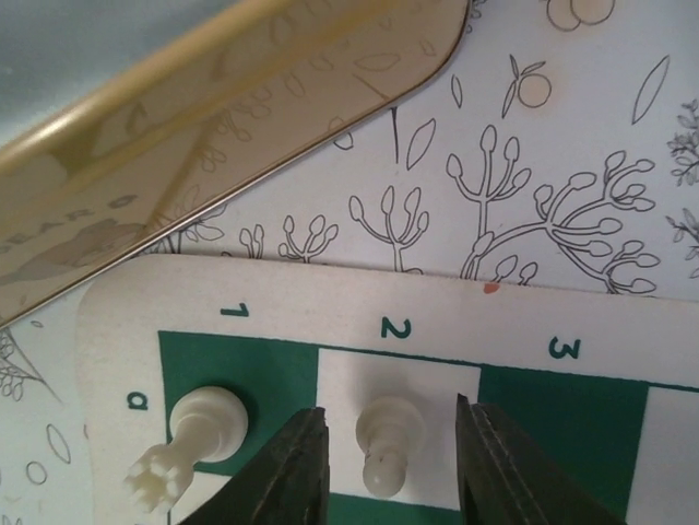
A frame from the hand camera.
To get the gold-rimmed metal tin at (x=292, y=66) straight ahead of the gripper, up or down in its camera view?
Answer: up
Can you see if the gold-rimmed metal tin is left of the fingertips? Return a boolean.
Answer: True
What's the range from the camera to the gold-rimmed metal tin, in cm? Leave out the unit.
Answer: 6
